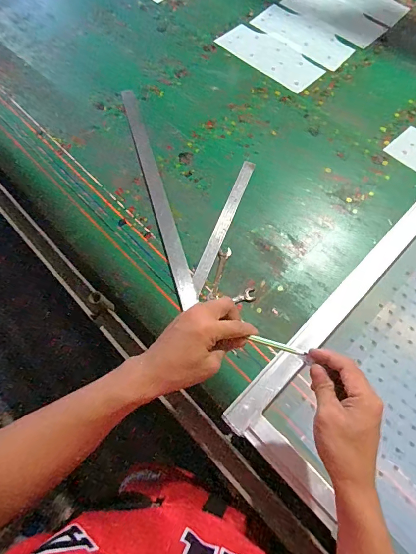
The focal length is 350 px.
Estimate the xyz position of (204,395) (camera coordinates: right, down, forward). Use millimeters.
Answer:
(-4, 181, 566)

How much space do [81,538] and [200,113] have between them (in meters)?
0.771

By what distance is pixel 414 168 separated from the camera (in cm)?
71.0

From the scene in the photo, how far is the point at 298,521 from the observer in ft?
1.647

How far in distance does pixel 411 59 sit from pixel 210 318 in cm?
87.5

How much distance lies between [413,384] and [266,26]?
35.91 inches

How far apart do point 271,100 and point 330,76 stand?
0.549 feet

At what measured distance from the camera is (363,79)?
2.621 feet

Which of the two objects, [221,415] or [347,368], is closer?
[347,368]

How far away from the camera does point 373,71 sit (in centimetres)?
80.7

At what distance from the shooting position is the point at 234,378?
1.884 ft

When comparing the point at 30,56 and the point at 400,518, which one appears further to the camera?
the point at 30,56

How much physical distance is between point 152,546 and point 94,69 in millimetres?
944

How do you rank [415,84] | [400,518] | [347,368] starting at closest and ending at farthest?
[347,368], [400,518], [415,84]

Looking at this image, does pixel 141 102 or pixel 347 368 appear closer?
pixel 347 368

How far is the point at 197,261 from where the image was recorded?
673mm

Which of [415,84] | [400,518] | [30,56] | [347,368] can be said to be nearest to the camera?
[347,368]

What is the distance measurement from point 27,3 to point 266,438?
1285 millimetres

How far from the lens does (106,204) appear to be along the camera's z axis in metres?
0.727

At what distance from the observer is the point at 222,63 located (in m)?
0.848

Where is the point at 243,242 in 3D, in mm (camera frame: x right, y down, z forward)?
(70, -69, 674)

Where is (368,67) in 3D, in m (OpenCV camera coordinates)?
(0.396, -0.518, 0.812)

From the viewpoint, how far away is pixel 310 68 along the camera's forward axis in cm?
82.2
